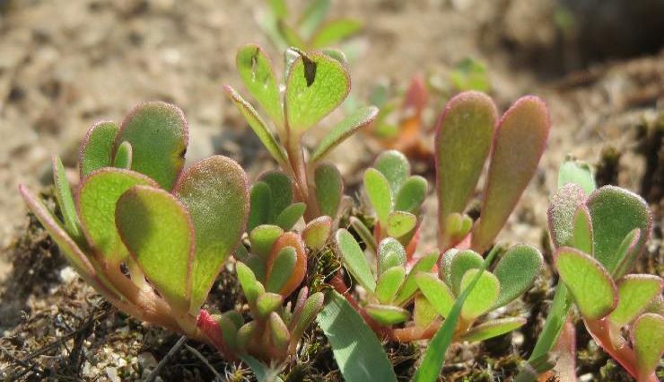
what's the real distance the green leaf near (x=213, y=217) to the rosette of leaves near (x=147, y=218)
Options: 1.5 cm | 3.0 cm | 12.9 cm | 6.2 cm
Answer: 1.5 cm
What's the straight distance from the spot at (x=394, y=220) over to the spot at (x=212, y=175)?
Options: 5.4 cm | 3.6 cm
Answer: 3.6 cm
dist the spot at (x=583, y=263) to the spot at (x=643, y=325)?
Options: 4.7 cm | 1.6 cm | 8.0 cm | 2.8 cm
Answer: 1.6 cm
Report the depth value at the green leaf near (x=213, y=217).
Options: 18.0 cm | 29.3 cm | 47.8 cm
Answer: 18.0 cm
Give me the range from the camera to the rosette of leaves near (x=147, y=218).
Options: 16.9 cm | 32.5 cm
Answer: 16.9 cm
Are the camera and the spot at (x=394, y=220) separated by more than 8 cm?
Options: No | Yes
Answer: Yes
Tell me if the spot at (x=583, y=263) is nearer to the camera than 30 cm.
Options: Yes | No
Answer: Yes
